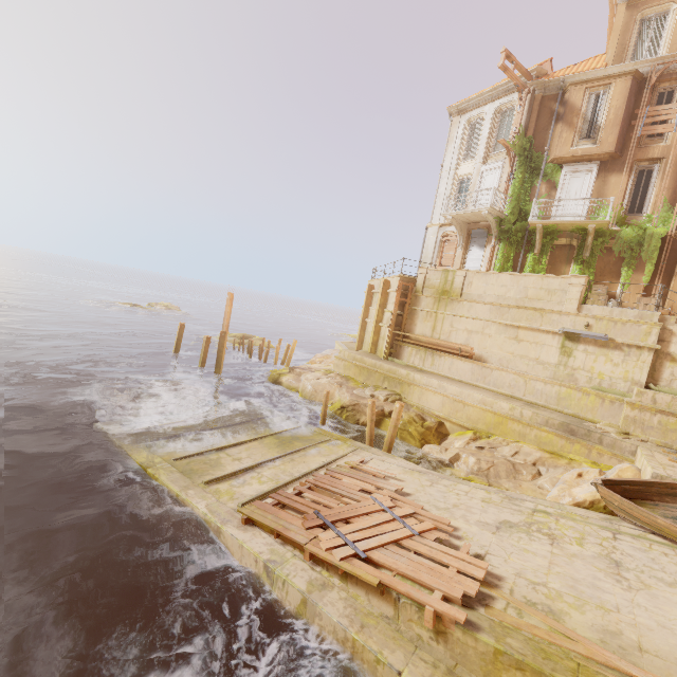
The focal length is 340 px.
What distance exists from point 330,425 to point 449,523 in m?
9.58

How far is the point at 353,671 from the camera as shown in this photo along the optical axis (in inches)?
213

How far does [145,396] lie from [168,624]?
40.4ft

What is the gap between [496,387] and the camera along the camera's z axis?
1591 cm

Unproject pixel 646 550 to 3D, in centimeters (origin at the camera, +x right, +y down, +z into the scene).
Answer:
(673, 463, 739)

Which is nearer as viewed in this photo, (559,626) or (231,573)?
(559,626)

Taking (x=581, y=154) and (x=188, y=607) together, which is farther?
(x=581, y=154)

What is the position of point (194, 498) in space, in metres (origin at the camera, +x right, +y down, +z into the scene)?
(-3.68, 4.09, 8.63)

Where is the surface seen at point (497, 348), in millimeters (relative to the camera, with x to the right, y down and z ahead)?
(7621, 481, 16203)

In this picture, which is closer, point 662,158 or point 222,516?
point 222,516

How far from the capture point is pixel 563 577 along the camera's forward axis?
6.50 meters

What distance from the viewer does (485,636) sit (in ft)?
16.7

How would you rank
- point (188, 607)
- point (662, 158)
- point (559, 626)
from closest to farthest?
point (559, 626), point (188, 607), point (662, 158)

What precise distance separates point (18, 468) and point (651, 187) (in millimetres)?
28820

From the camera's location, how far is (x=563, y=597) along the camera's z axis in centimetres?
600

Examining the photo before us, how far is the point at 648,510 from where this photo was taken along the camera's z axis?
27.7ft

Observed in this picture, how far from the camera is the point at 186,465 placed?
10203 mm

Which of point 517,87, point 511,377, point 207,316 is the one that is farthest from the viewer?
point 207,316

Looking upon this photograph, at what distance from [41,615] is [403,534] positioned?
22.5 feet

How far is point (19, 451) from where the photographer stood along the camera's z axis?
11.0m

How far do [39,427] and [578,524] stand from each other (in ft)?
58.1

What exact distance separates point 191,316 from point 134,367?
3312 centimetres

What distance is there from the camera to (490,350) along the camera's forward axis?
1645 cm
